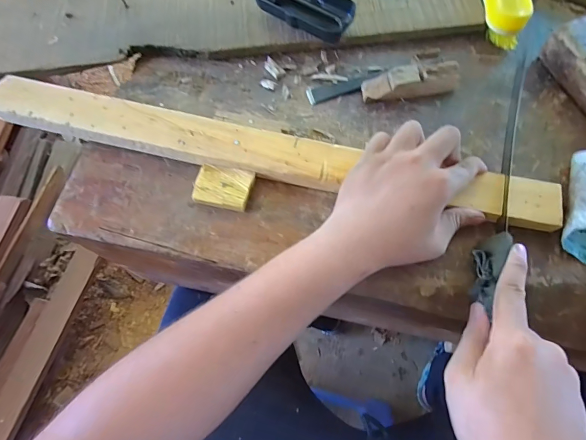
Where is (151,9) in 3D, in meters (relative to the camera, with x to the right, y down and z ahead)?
(-0.155, -0.233, 0.413)

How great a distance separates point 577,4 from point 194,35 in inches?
17.43

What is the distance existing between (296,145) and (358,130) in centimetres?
7.1

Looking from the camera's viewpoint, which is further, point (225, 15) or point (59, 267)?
point (59, 267)

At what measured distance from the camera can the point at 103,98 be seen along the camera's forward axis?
361mm

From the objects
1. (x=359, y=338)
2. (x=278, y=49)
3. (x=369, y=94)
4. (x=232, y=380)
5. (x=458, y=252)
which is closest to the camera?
(x=232, y=380)

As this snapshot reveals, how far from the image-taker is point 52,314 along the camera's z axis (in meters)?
0.971

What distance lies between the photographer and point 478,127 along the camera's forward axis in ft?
1.159

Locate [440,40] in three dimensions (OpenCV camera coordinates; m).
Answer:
(0.170, -0.205, 0.394)

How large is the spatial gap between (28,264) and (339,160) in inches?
40.90

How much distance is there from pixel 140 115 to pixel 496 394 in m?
0.365

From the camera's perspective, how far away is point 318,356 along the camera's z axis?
3.070ft

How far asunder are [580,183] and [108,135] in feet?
1.422

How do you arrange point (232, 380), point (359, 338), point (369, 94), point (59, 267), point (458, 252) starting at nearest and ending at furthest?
point (232, 380), point (458, 252), point (369, 94), point (359, 338), point (59, 267)

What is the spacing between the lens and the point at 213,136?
346 mm

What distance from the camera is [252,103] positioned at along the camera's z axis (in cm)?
38.2

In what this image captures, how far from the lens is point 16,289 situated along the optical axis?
3.278ft

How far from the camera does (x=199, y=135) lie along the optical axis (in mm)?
344

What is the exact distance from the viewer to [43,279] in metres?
1.058

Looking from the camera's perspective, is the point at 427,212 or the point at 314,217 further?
the point at 314,217

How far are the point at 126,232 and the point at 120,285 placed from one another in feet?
2.826

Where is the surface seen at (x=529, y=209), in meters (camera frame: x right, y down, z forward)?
(0.210, -0.009, 0.298)

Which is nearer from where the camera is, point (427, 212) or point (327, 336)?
point (427, 212)
